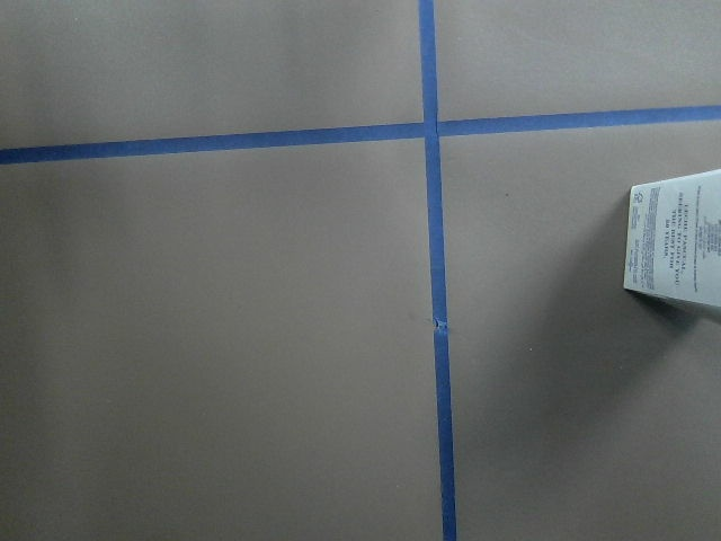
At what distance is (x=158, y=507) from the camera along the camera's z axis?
378 millimetres

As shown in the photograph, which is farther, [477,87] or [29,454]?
[29,454]

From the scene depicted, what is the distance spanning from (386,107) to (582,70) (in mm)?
132

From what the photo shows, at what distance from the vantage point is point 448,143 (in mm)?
352

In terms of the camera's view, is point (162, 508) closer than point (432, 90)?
No

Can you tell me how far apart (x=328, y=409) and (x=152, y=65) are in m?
0.262

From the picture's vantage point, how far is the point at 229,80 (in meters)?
0.349

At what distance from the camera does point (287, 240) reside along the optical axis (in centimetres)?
35.9

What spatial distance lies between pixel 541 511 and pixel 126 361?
0.313 meters

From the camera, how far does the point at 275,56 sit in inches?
13.67

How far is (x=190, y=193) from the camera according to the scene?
356 millimetres

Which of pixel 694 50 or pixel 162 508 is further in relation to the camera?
pixel 162 508

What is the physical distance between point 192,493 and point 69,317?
0.152 metres

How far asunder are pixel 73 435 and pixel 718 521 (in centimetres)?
46.7

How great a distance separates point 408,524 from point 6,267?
1.102 ft

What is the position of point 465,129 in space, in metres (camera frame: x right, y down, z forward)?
(0.070, -0.097, 0.351)

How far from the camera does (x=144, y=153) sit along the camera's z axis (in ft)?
1.161

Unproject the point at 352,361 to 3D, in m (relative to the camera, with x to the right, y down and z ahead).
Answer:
(-0.006, 0.061, 0.366)

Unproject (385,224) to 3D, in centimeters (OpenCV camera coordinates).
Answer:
(1.7, -3.3, 35.7)

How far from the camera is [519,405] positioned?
368mm

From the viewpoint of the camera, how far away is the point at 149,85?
0.350 meters
